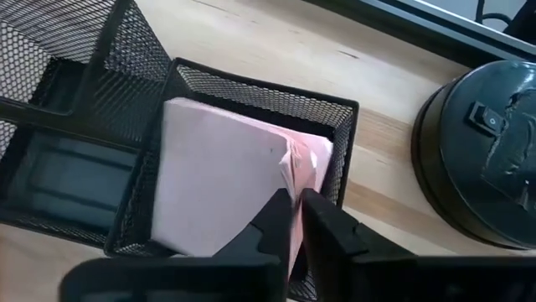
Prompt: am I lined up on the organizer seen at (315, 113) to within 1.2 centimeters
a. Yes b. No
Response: b

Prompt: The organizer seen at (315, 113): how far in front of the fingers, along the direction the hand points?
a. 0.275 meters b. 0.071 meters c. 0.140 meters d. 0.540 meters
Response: b

